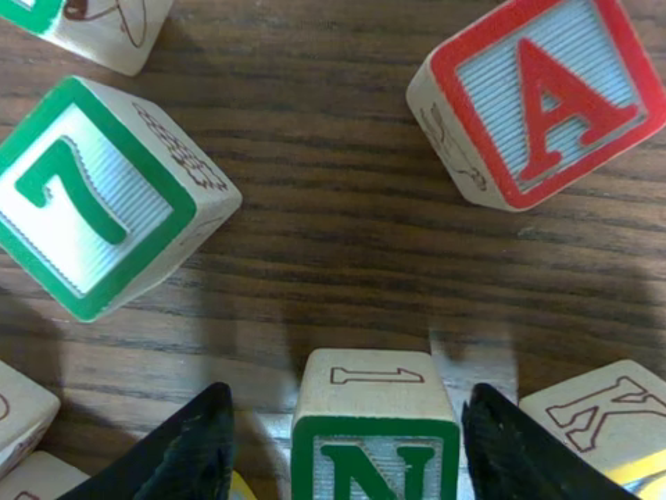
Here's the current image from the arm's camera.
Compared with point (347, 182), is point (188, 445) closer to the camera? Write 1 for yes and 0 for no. 1
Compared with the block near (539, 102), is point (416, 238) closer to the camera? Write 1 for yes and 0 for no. 0
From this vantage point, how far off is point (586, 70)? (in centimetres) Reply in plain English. Around 6.8 cm.
